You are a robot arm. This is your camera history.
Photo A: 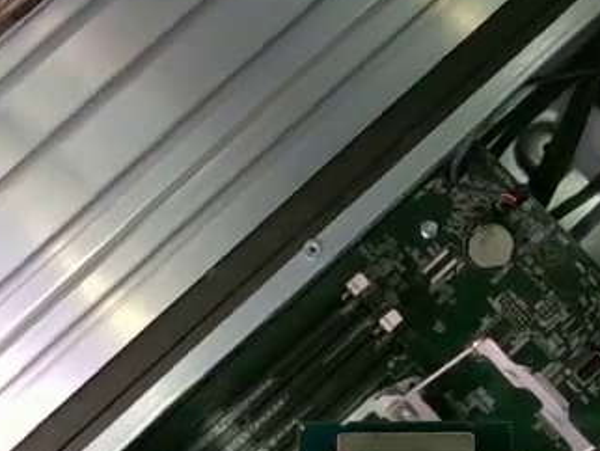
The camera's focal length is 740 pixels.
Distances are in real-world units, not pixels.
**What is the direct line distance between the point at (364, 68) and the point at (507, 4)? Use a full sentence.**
The direct distance between the point at (364, 68) and the point at (507, 4) works out to 7.3 in.

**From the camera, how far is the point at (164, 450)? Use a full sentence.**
The z-distance from the camera to the point at (164, 450) is 13.0 in.

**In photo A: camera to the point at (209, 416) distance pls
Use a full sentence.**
From the lens, the point at (209, 416) is about 13.0 in away.

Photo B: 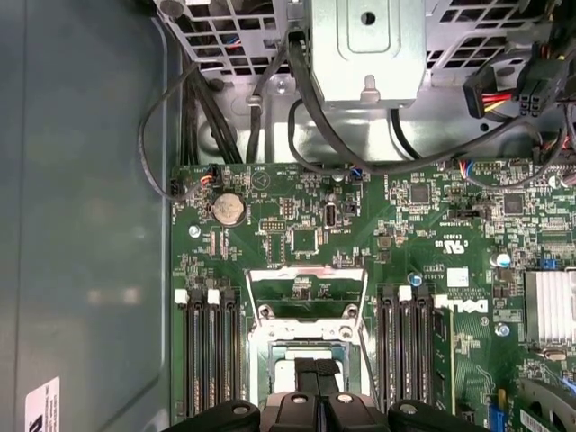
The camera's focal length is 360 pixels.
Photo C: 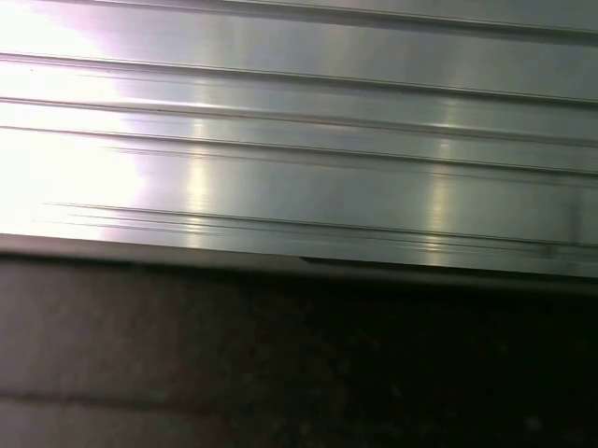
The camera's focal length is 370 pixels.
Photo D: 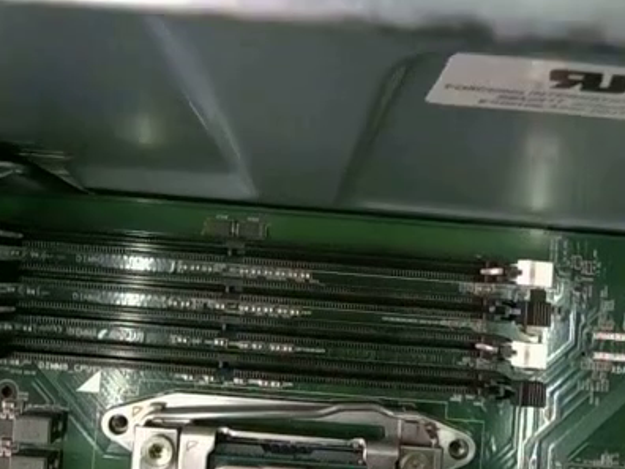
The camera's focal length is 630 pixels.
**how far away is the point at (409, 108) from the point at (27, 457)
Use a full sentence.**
The Euclidean distance from the point at (27, 457) to the point at (409, 108) measures 5.7 in.

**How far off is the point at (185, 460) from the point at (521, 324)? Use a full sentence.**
The real-world distance between the point at (521, 324) and the point at (185, 460) is approximately 3.7 in.

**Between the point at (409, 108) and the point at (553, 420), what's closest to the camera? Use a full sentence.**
The nearer to the camera, of the point at (409, 108) and the point at (553, 420), is the point at (409, 108).

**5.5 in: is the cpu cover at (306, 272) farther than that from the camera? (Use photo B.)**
Yes.

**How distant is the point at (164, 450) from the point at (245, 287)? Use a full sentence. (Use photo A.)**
The segment joining the point at (245, 287) and the point at (164, 450) has a length of 6.9 in.

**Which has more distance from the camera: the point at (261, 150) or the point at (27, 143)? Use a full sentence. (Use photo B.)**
Out of the point at (27, 143) and the point at (261, 150), the one further from the camera is the point at (261, 150).

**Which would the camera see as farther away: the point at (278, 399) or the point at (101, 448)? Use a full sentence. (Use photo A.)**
Of the point at (278, 399) and the point at (101, 448), the camera is farther from the point at (278, 399).

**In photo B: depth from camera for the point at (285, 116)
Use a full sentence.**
The estimated depth of the point at (285, 116) from the camera is 9.9 in.

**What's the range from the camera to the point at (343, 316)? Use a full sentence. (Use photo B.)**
In camera coordinates, the point at (343, 316) has a depth of 8.8 in.

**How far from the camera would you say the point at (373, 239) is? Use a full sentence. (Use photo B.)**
The distance from the camera to the point at (373, 239) is 9.0 in.

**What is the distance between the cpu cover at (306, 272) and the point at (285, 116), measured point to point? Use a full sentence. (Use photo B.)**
Between the cpu cover at (306, 272) and the point at (285, 116), the distance is 4.3 in.

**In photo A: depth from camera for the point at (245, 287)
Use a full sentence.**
The point at (245, 287) appears at a camera distance of 7.2 in.

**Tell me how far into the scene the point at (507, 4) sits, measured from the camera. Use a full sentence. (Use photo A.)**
Seen from the camera, the point at (507, 4) lies at a depth of 7.2 in.

